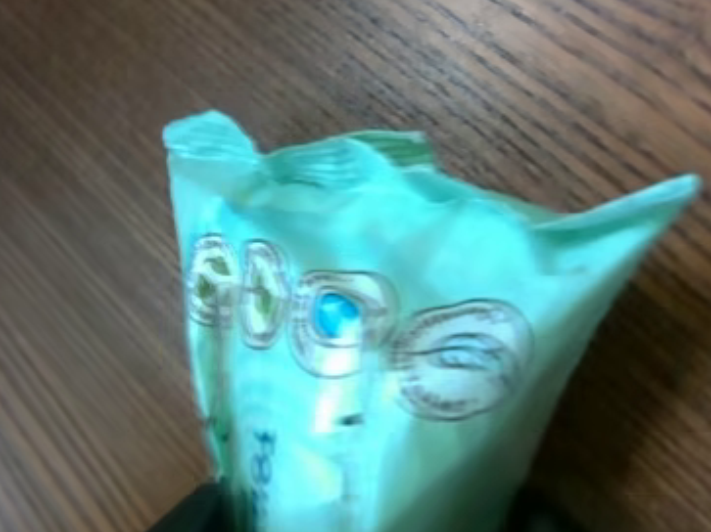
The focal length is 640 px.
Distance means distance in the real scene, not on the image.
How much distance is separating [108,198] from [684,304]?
0.122 meters

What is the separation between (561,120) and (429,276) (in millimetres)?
48

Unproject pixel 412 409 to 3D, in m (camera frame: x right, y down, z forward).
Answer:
(0.006, 0.015, 0.066)

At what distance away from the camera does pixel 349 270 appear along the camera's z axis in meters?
0.069

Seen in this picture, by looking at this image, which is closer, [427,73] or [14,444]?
[427,73]

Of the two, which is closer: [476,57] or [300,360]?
[300,360]

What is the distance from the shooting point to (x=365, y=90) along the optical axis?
117mm

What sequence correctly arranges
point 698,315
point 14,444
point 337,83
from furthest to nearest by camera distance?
point 14,444, point 337,83, point 698,315

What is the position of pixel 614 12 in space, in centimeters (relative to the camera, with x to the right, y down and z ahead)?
(4.0, -3.9, 9.6)

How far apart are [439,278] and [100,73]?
0.369 feet

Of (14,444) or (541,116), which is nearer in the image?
(541,116)

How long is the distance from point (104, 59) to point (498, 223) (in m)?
0.114

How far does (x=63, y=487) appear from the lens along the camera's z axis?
164 millimetres

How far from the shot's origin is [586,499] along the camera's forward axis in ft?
0.338

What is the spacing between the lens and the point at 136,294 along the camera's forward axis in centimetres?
14.7

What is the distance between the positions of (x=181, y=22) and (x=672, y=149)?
0.326 feet

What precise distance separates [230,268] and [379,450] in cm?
2.8

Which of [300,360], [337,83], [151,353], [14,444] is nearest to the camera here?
[300,360]

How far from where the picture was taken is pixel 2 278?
169 millimetres

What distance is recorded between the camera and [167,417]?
146 millimetres

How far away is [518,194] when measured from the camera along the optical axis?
0.344 ft

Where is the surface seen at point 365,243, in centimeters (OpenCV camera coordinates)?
(0.1, -0.2, 7.0)

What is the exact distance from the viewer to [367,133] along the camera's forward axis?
4.51 inches
